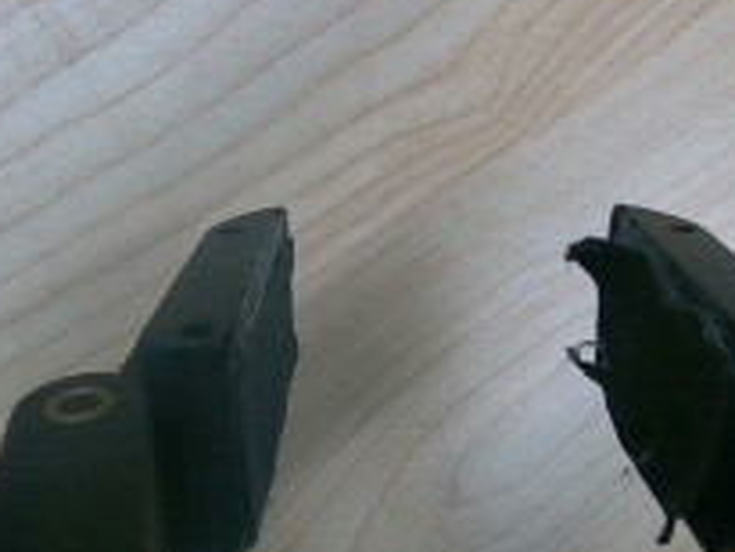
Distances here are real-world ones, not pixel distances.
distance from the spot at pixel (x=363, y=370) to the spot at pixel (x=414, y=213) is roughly 29 millimetres
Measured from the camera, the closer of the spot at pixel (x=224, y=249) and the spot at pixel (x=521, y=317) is the spot at pixel (x=224, y=249).
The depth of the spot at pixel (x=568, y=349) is 140 millimetres.
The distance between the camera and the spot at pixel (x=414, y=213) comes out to 139 millimetres.
